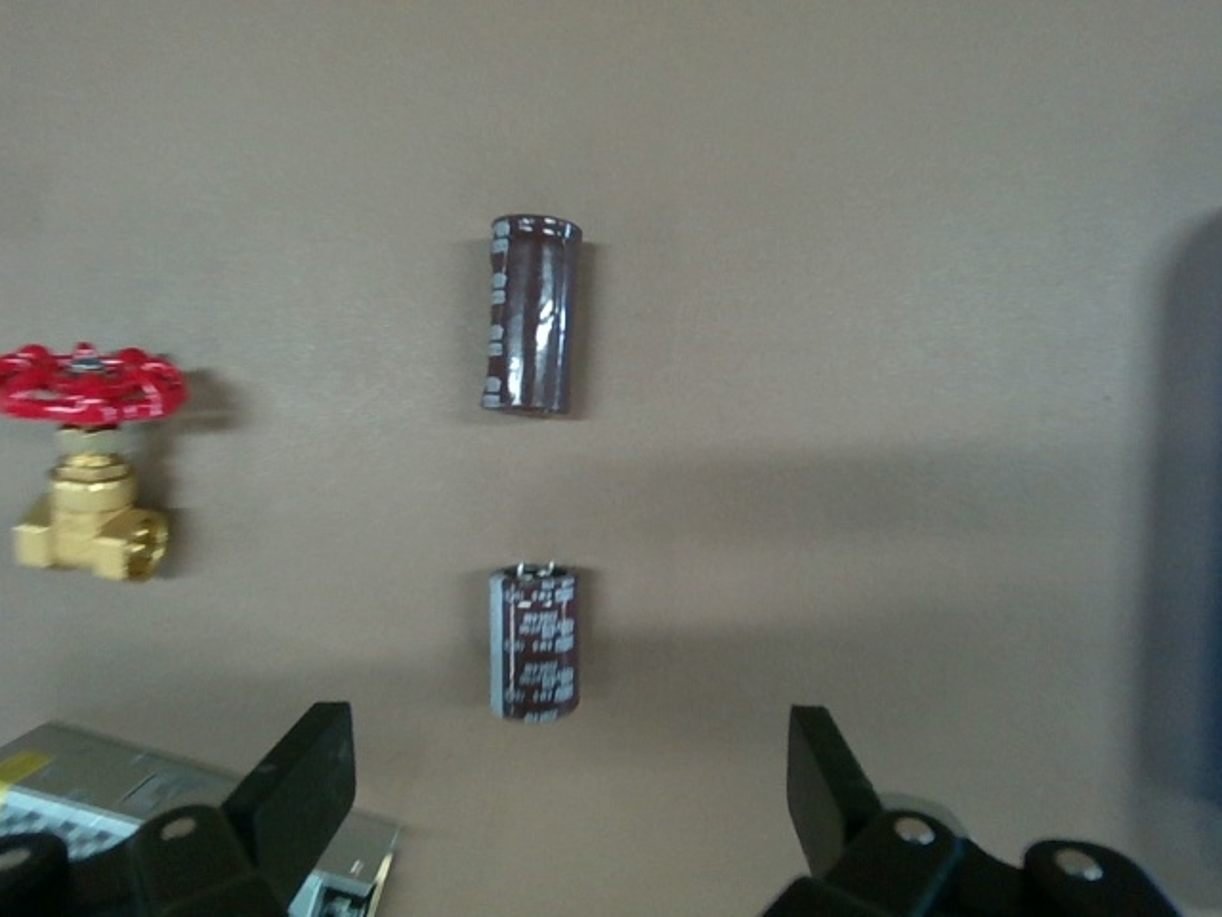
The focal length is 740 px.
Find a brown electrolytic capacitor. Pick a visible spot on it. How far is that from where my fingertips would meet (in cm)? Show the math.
Where the fingertips would meet: pixel (570, 746), depth ≈ 16.4 cm
Brown electrolytic capacitor: pixel (537, 249), depth ≈ 22.9 cm
Forward = object depth - fingertip depth = 22.9 - 16.4 = 6.5 cm
Right of the fingertips ≈ -1.4 cm
Down from the fingertips ≈ -13.0 cm
Straight-line distance = sqrt(forward^2 + right^2 + down^2) = sqrt(6.5^2 + (-1.4)^2 + (-13.0)^2) = 14.6 cm
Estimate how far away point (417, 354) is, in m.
0.257
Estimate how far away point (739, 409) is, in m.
0.263
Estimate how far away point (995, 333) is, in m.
0.266
